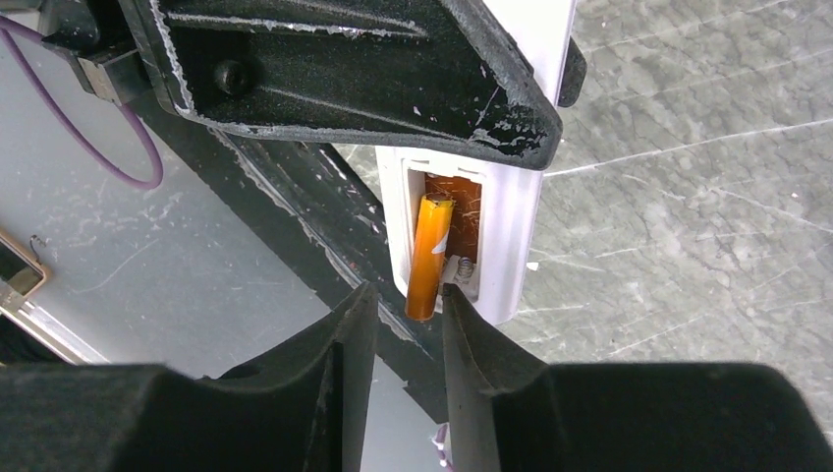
A gripper closing on the orange battery at pixel (435, 206) needs an opening of about 0.4 inches.
